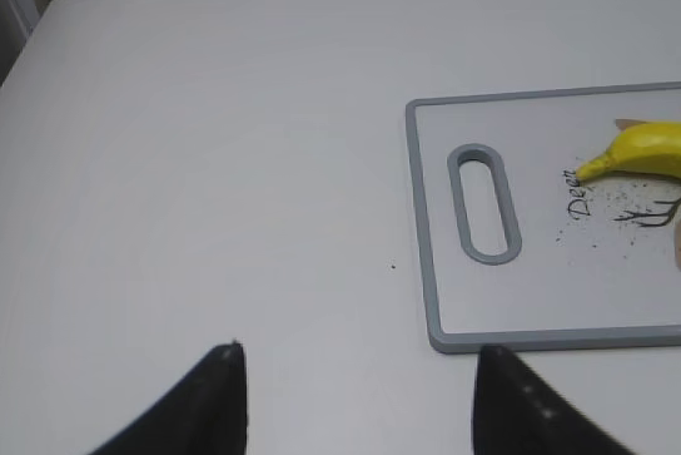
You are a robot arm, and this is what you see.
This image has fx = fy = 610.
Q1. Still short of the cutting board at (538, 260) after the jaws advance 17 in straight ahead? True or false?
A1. false

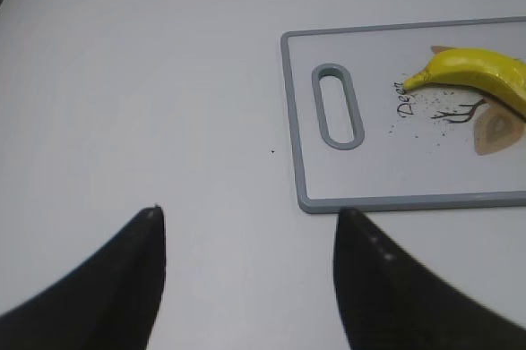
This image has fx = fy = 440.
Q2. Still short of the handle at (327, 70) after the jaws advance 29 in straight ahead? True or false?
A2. false

